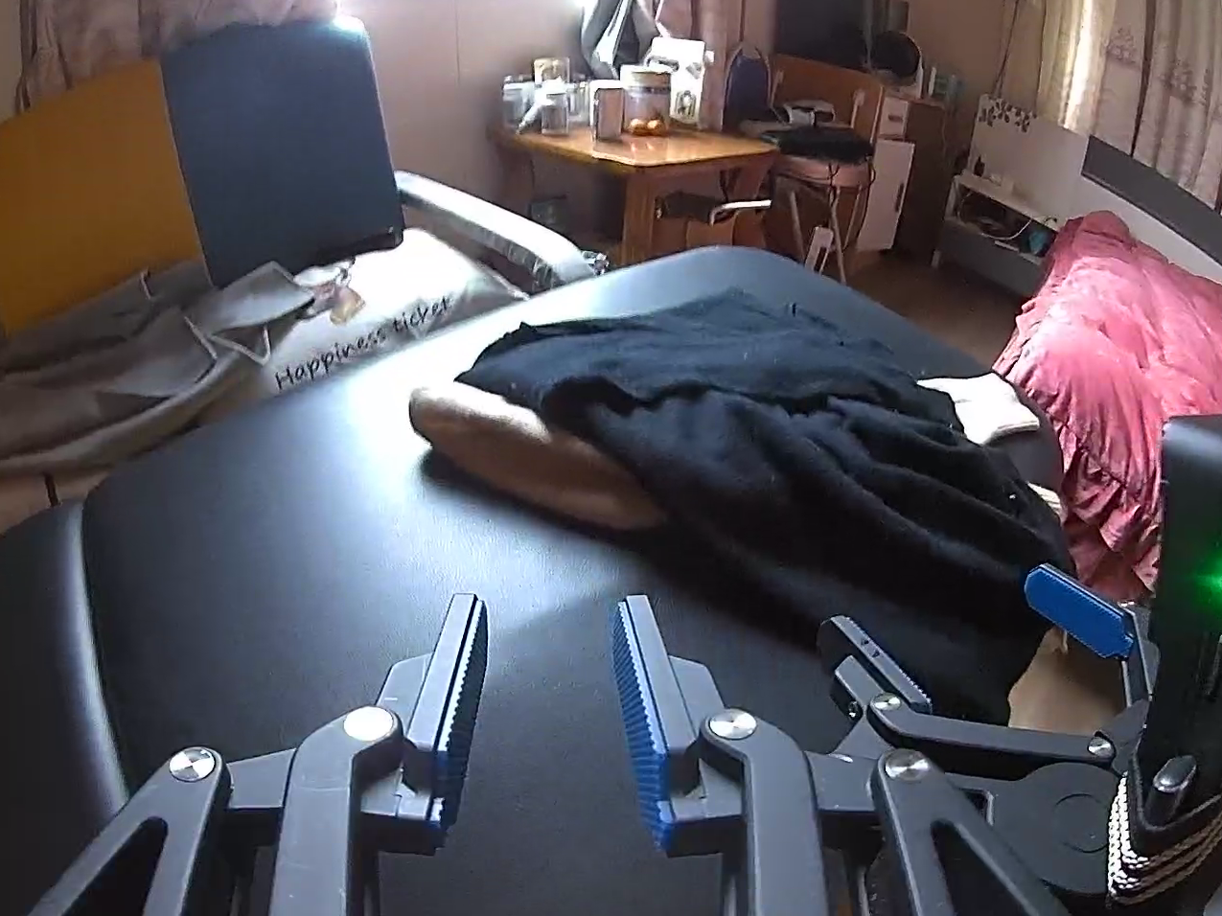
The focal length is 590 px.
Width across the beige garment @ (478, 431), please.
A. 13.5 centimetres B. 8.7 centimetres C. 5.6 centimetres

C. 5.6 centimetres

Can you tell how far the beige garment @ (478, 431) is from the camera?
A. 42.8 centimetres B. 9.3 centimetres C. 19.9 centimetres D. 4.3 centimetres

A. 42.8 centimetres

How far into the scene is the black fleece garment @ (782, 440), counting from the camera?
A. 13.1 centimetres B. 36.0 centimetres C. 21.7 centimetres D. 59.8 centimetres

B. 36.0 centimetres

